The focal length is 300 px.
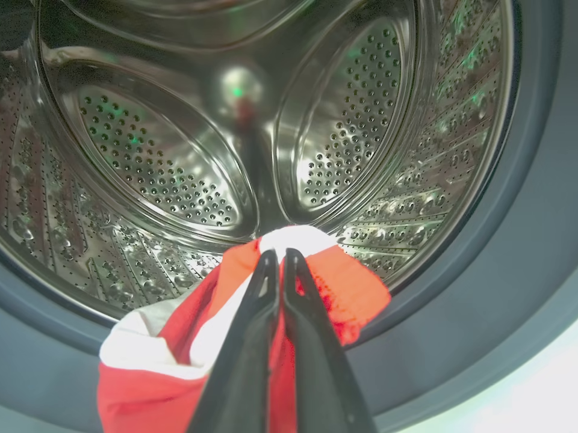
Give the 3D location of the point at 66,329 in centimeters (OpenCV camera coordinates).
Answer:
(-15.3, 7.8, 19.0)

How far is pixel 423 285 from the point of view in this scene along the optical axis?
0.160m

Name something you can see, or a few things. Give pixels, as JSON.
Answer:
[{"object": "red garment", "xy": [343, 285]}, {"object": "drum", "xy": [155, 162]}, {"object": "grey rubber ring", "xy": [497, 288]}]

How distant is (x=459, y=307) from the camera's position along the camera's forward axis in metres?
0.143

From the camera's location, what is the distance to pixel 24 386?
0.148 meters

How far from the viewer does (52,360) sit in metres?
0.167

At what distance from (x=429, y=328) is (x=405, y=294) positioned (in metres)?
0.022

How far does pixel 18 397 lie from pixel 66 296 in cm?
8.2

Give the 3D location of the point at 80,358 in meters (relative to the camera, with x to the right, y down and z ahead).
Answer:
(-0.135, 0.093, 0.178)

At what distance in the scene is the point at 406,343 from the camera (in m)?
0.159

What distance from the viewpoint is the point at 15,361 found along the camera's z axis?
0.155m

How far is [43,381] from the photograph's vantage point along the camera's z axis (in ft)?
0.510

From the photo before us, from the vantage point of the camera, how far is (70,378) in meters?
0.165
